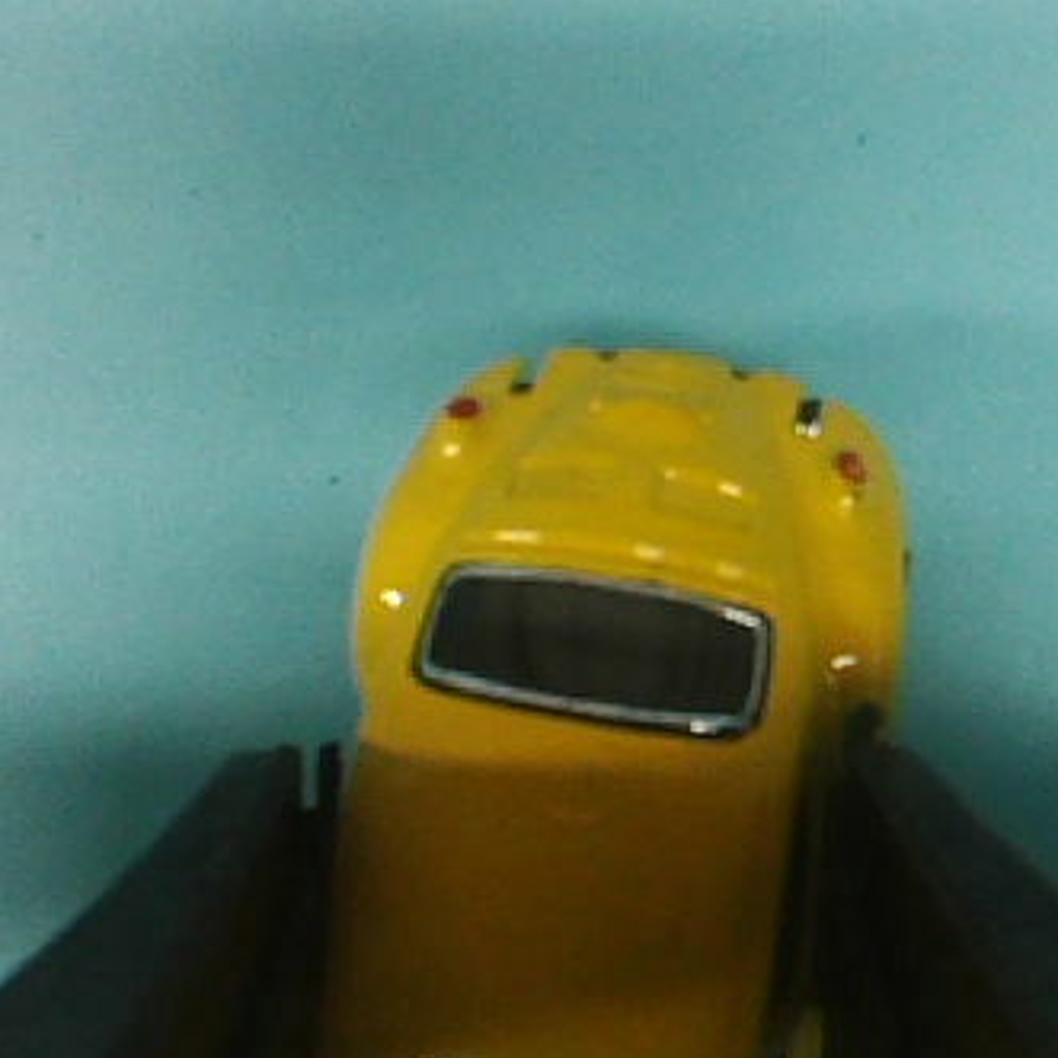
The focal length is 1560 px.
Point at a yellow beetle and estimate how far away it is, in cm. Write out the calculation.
Position in the image: (631, 592)
Edges: (347, 826), (814, 873)
Apparent size = sqrt((814 - 347)^2 + (873 - 826)^2) = 469 px
True size ≈ 3.5 cm
Distance = focal length * true size / apparent size = 1560 * 3.5 / 469 = 11.6 cm
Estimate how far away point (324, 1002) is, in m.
0.11
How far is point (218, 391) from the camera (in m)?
0.17
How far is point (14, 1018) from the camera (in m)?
0.08
